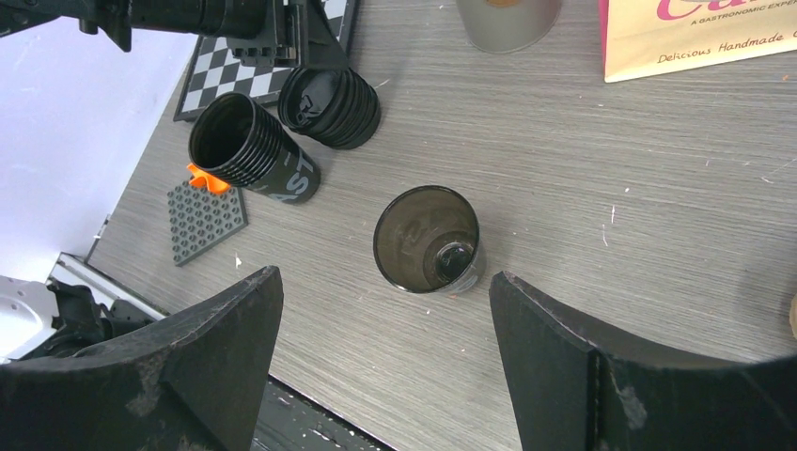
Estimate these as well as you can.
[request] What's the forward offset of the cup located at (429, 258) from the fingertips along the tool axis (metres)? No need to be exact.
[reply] About 0.15 metres.
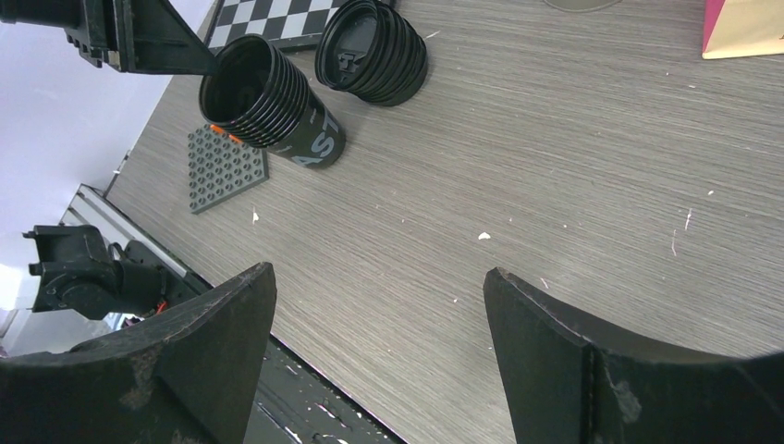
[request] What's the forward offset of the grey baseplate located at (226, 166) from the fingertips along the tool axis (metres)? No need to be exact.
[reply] About 0.32 metres.
